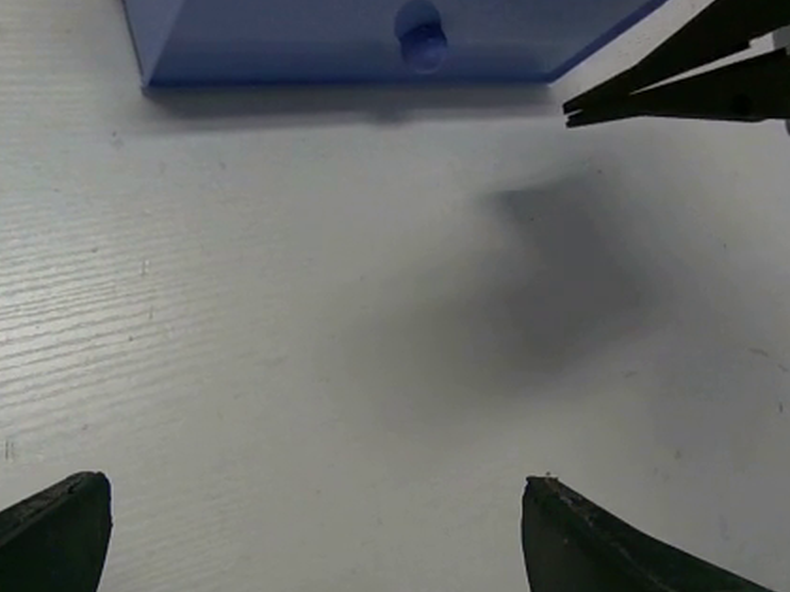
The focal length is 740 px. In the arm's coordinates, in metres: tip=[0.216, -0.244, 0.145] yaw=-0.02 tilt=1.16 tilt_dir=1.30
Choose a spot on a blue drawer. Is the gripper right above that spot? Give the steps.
Blue drawer: pixel (215, 16)
Spot straight below the gripper: (140, 522)
Error right in the picture: about 0.002 m
Error up in the picture: about 0.168 m
Picture right, in the arm's axes = (cos(yaw), sin(yaw)) = (cos(-0.02), sin(-0.02)) = (1.000, -0.020)
Picture up, in the arm's axes = (-sin(yaw), cos(yaw)) = (0.020, 1.000)
Move = error right * picture right + error up * picture up = 0.002 * (1.000, -0.020) + 0.168 * (0.020, 1.000) = (0.005, 0.168) m
Goal = tip + move = (0.216, -0.244) + (0.005, 0.168) = (0.221, -0.076) m
Length of the move = sqrt(0.005^2 + 0.168^2) = 0.168 m
Lined up (within 0.02 m)? 0.168 >= 0.02, so no
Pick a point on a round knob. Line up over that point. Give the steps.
Round knob: pixel (425, 44)
Spot straight below the gripper: (140, 522)
Error right in the picture: about 0.090 m
Error up in the picture: about 0.193 m
Picture right, in the arm's axes = (cos(yaw), sin(yaw)) = (cos(-0.02), sin(-0.02)) = (1.000, -0.020)
Picture up, in the arm's axes = (-sin(yaw), cos(yaw)) = (0.020, 1.000)
Move = error right * picture right + error up * picture up = 0.090 * (1.000, -0.020) + 0.193 * (0.020, 1.000) = (0.094, 0.191) m
Goal = tip + move = (0.216, -0.244) + (0.094, 0.191) = (0.310, -0.053) m
Length of the move = sqrt(0.094^2 + 0.191^2) = 0.213 m
Lined up before moving (within 0.02 m)? 0.213 >= 0.02, so no
